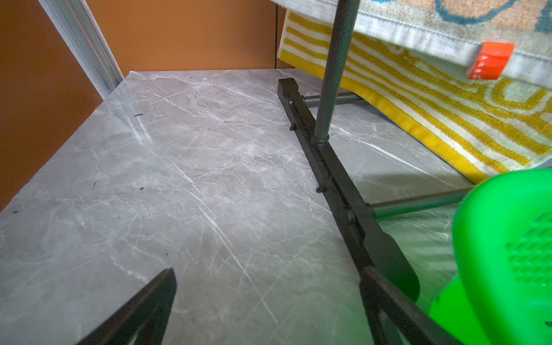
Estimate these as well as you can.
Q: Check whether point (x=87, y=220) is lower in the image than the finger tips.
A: No
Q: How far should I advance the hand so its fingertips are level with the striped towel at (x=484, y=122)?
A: 156 millimetres
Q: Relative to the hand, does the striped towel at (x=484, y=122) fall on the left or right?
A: Right
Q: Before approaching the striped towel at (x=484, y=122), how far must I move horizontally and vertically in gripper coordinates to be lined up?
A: Right 243 millimetres and up 33 millimetres
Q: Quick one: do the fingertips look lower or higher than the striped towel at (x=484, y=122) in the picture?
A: Lower
